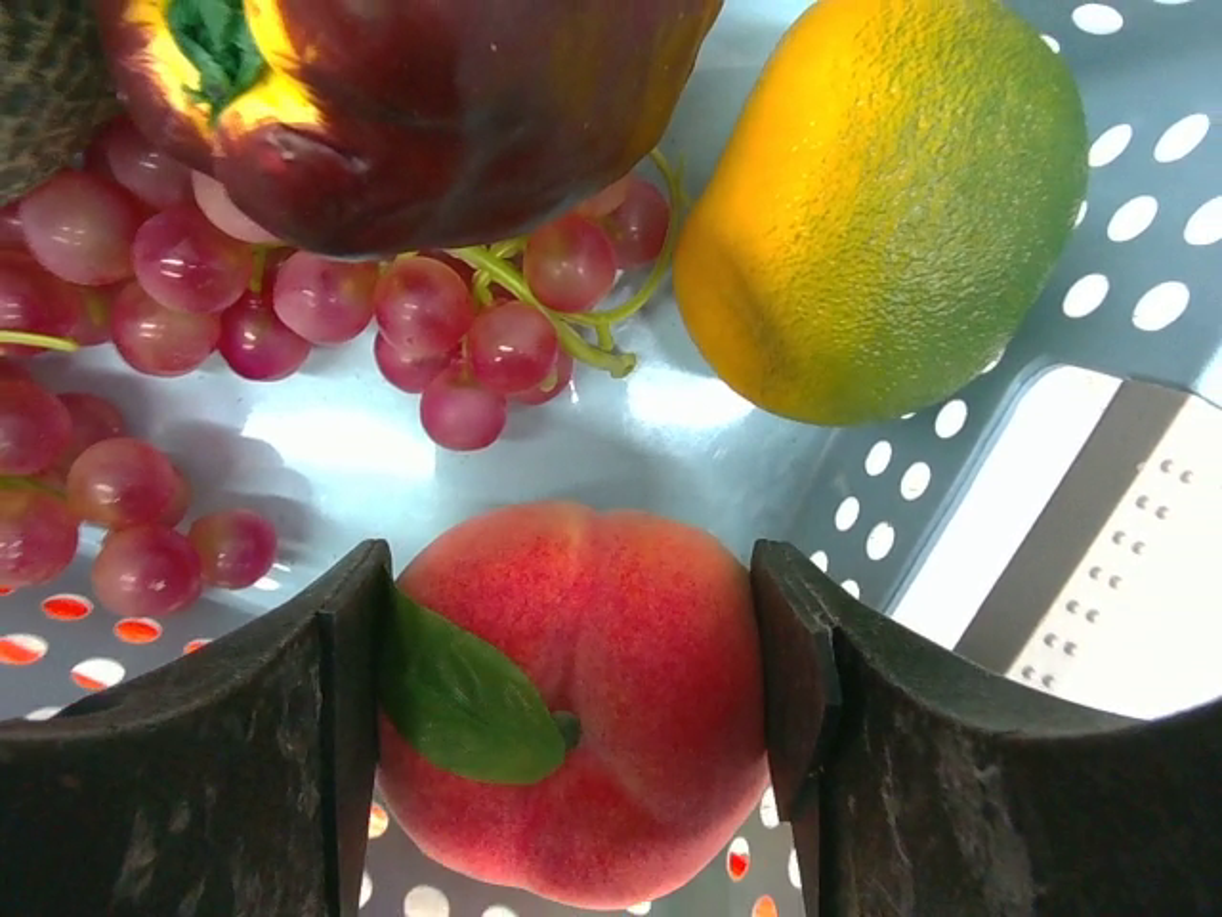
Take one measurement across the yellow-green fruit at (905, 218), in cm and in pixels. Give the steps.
True size ≈ 5.8 cm
Endpoints: (734, 130), (1042, 288)
Size in the image = √((1042 − 734)² + (288 − 130)²) = 346 px
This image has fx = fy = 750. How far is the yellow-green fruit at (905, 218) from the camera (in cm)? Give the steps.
Depth = focal length × true size ÷ size in the image = 750 × 5.8 ÷ 346 = 12.6 cm
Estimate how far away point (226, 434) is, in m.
0.177
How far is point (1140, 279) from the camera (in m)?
0.115
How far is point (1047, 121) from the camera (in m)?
0.114
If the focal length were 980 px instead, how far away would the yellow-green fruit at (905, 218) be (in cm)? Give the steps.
Depth = focal length × true size ÷ size in the image = 980 × 5.8 ÷ 346 = 16.4 cm
